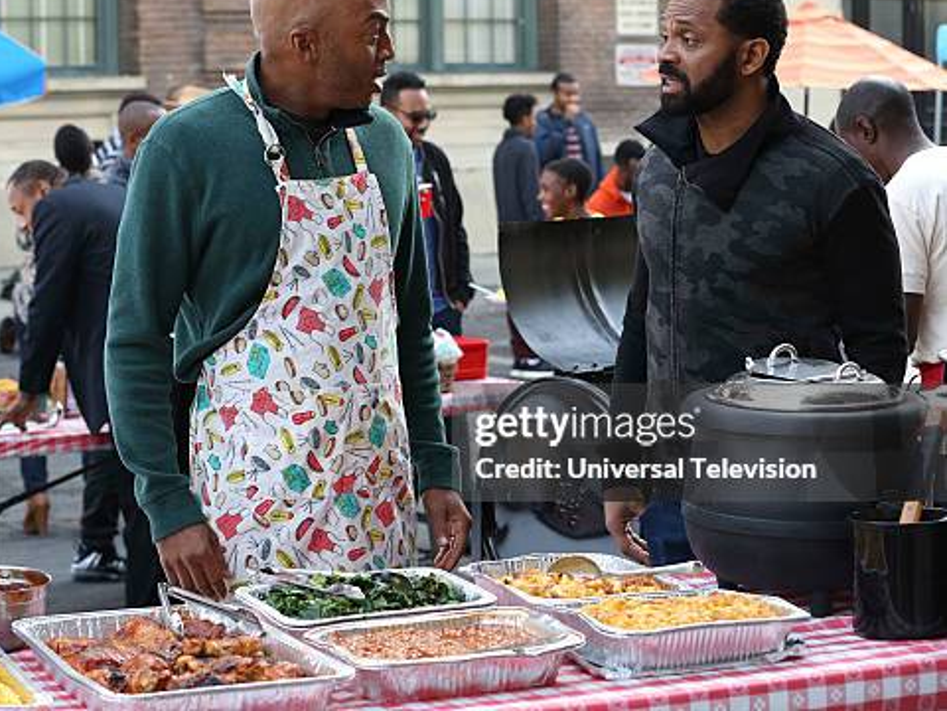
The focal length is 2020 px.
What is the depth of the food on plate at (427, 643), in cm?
318.6
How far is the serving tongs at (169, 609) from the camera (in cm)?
334.6
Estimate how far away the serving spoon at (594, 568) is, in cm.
378.5
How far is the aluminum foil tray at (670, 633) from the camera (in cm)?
316.6
